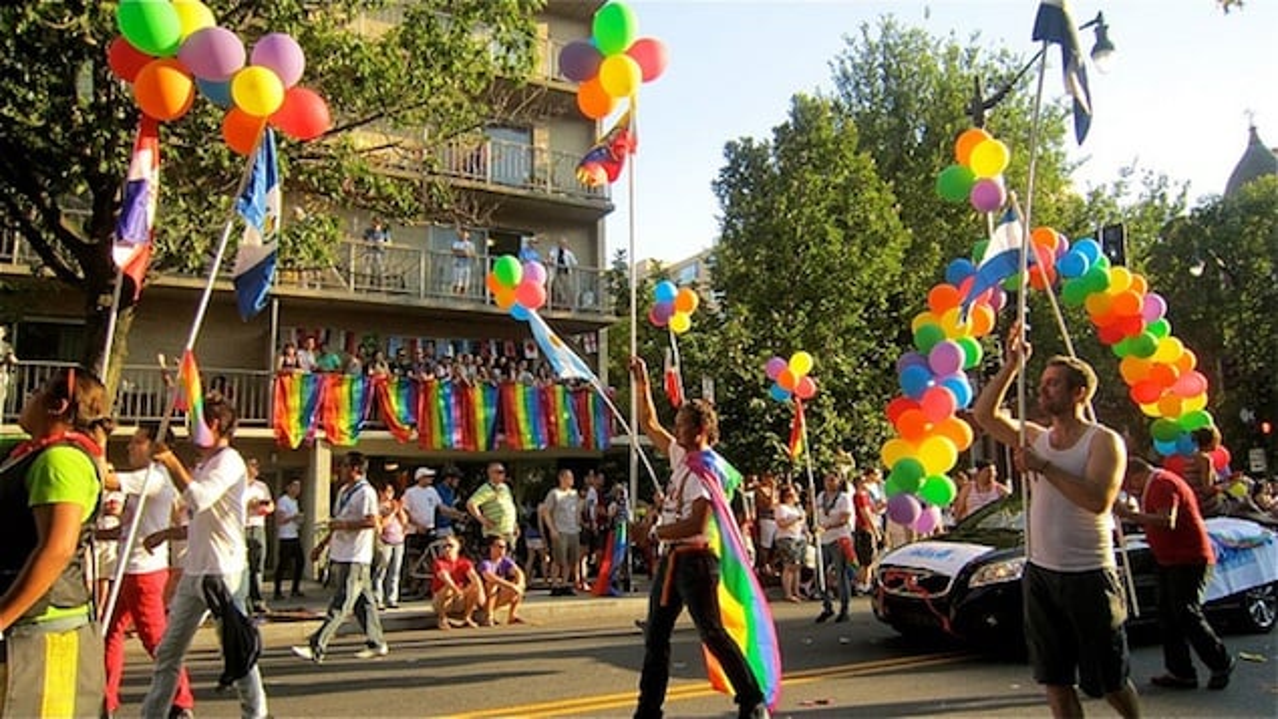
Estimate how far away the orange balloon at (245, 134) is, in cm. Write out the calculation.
Endpoints: (251, 115), (234, 152)
True span ≈ 24.6 cm
Span in pixels = √((251 − 234)² + (152 − 115)²) = 41 px
Focal length ≈ 980 px
Depth = focal length × true span ÷ span in pixels = 980 × 24.6 ÷ 41 = 588.0 cm
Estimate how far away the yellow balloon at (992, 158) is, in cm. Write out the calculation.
Endpoints: (969, 158), (1011, 158)
True span ≈ 31.1 cm
Span in pixels = 1011 − 969 = 42 px
Depth = focal length × true span ÷ span in pixels = 980 × 31.1 ÷ 42 = 725.7 cm
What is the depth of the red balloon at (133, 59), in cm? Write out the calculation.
Endpoints: (112, 40), (148, 63)
True span ≈ 25.9 cm
Span in pixels = √((148 − 112)² + (63 − 40)²) = 43 px
Depth = focal length × true span ÷ span in pixels = 980 × 25.9 ÷ 43 = 590.3 cm
